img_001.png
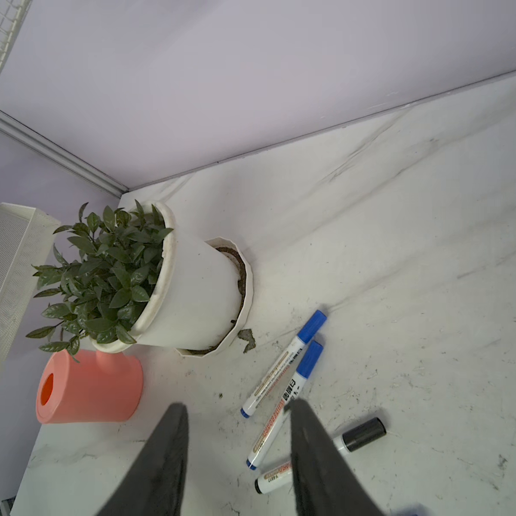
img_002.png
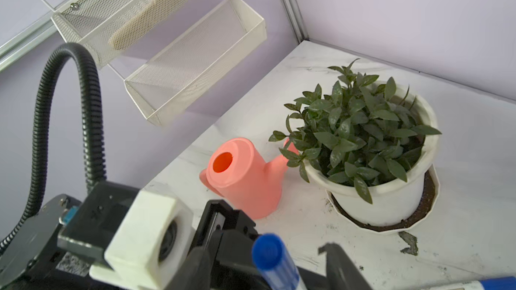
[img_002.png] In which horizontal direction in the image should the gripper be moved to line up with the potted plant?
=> Right
